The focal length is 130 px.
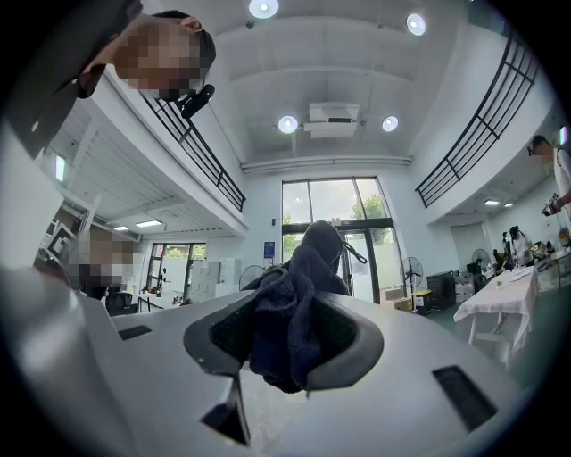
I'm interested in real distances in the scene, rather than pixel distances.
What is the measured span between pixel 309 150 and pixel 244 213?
3.300m

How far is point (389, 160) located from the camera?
12.437 ft

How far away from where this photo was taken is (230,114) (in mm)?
3172

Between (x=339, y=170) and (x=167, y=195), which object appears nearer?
(x=167, y=195)

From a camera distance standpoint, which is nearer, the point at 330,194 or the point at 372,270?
the point at 372,270

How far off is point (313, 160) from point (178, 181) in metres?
3.853

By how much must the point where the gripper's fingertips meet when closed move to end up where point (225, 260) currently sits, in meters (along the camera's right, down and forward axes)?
(-1.538, 0.872, 3.248)

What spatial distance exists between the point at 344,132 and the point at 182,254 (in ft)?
22.529

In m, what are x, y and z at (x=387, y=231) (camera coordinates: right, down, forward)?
(3.210, 0.197, 3.570)

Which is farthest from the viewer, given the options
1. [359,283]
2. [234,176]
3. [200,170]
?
[234,176]

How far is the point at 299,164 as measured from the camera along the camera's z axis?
4.252 meters

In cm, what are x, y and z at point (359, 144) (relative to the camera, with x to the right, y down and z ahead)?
(288.8, -310.9, 432.6)

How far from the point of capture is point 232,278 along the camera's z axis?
3139mm

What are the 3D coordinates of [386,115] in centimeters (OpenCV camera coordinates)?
(348.0, -370.7, 312.0)

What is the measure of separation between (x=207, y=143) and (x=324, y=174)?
3.667m

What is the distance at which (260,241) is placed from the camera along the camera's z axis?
3.768 m

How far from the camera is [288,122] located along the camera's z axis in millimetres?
3129

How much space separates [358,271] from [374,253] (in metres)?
0.743

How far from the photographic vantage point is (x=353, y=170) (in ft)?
13.788

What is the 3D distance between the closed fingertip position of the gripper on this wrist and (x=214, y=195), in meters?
2.701

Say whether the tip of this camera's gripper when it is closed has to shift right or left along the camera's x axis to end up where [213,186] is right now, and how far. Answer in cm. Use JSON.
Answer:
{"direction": "left", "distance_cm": 131.9}

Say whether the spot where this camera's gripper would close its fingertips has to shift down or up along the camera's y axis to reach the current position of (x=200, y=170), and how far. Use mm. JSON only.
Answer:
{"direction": "up", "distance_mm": 973}

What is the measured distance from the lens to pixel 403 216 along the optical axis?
3.366m

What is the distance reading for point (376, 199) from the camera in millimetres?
4011

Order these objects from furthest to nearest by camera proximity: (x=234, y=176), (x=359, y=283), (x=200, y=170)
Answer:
(x=234, y=176) → (x=359, y=283) → (x=200, y=170)

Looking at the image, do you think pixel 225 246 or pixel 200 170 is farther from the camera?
pixel 225 246

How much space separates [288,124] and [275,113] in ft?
3.393
